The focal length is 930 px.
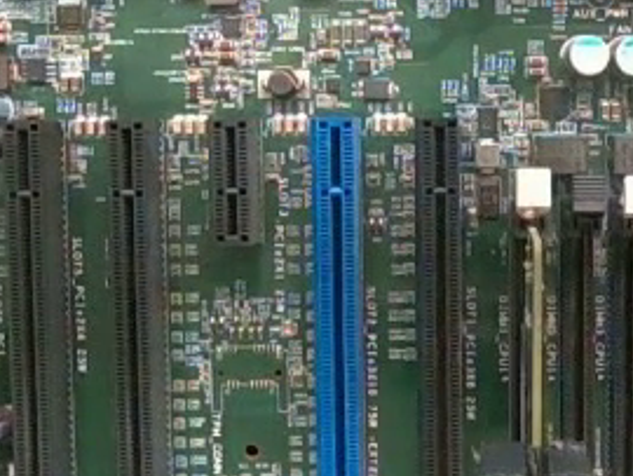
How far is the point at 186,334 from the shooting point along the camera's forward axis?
20.2cm

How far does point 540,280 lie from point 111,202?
0.088 m

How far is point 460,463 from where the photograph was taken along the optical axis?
0.636 ft

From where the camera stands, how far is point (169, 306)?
202mm

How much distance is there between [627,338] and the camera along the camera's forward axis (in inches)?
7.39

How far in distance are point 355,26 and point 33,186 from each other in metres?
0.072

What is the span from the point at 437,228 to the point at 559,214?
0.083 ft

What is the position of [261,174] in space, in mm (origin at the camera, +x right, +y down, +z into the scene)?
(-11, -13, 195)

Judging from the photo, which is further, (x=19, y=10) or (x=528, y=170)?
(x=19, y=10)

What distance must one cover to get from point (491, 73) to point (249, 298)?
6.9cm

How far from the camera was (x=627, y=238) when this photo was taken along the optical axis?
0.184 m

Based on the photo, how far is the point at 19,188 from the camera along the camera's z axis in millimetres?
196

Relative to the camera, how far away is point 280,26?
192 millimetres

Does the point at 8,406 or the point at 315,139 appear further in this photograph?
the point at 8,406

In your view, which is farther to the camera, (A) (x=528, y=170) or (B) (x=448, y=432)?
(B) (x=448, y=432)

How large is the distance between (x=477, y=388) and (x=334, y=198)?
50 millimetres

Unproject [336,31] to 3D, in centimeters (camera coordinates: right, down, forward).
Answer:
(0.4, -4.3, 19.1)

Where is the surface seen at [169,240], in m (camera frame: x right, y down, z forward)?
(-0.030, 0.000, 0.201)

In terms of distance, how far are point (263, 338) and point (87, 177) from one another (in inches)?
1.96

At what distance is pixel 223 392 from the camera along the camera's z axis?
0.203 metres

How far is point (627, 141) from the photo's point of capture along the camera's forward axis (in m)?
0.182
